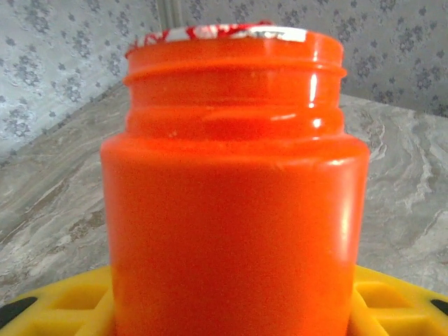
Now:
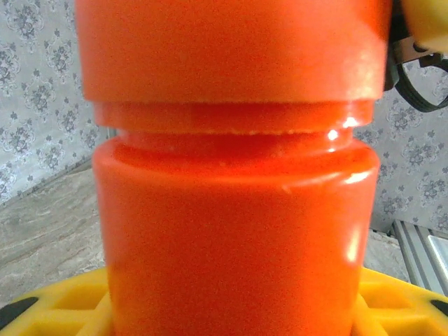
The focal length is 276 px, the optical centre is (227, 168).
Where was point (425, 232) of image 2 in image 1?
out of view
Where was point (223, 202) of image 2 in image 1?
moved
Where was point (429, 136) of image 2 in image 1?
out of view
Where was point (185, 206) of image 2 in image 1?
moved
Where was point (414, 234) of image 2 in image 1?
out of view
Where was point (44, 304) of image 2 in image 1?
on the gripper
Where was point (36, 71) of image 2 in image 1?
out of view
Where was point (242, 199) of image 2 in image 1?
moved
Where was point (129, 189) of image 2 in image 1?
moved
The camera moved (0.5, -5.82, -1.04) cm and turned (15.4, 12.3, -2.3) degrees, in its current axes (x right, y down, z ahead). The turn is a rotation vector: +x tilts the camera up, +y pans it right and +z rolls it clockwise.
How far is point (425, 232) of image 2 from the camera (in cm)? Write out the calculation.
Same point in image 1: out of view, so can't triangulate
Depth ~ 60.4 cm
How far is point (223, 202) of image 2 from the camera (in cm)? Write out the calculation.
Same point in image 1: it moved, so can't triangulate
Depth ~ 4.3 cm
